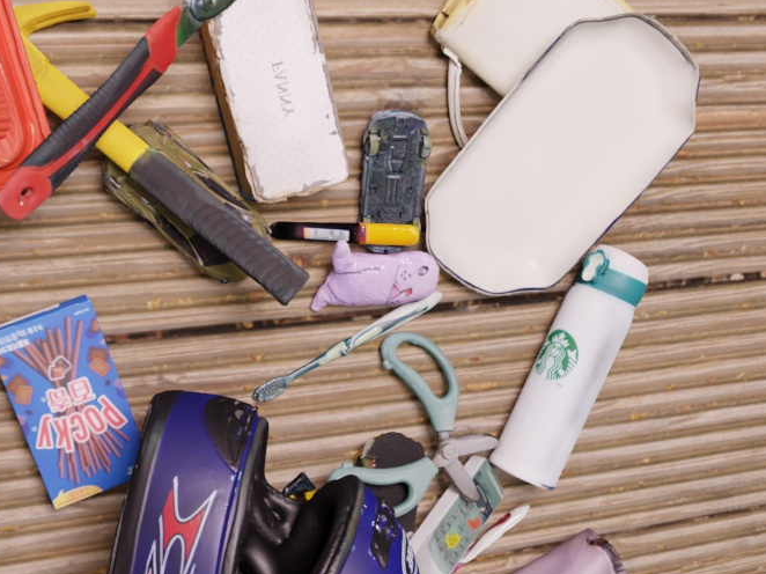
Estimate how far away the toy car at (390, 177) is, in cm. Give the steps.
Edges: (400, 110), (388, 224)
Actual size across the line of sight ≈ 9.7 cm
Size in the image = sqrt((400 - 388)^2 + (224 - 110)^2) = 115 px
Focal length ≈ 1060 px
Depth = focal length * actual size / size in the image = 1060 * 9.7 / 115 = 89.4 cm
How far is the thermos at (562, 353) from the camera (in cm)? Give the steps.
Edges: (625, 251), (519, 479)
Actual size across the line of sight ≈ 23.1 cm
Size in the image = sqrt((625 - 519)^2 + (479 - 251)^2) = 251 px
Depth = focal length * actual size / size in the image = 1060 * 23.1 / 251 = 97.6 cm
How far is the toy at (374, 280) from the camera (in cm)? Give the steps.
Edges: (317, 290), (438, 283)
Actual size across the line of sight ≈ 10.3 cm
Size in the image = sqrt((438 - 317)^2 + (290 - 283)^2) = 121 px
Depth = focal length * actual size / size in the image = 1060 * 10.3 / 121 = 90.2 cm
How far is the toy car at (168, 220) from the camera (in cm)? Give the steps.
Edges: (108, 161), (244, 279)
Actual size across the line of sight ≈ 14.4 cm
Size in the image = sqrt((244 - 108)^2 + (279 - 161)^2) = 180 px
Depth = focal length * actual size / size in the image = 1060 * 14.4 / 180 = 84.8 cm
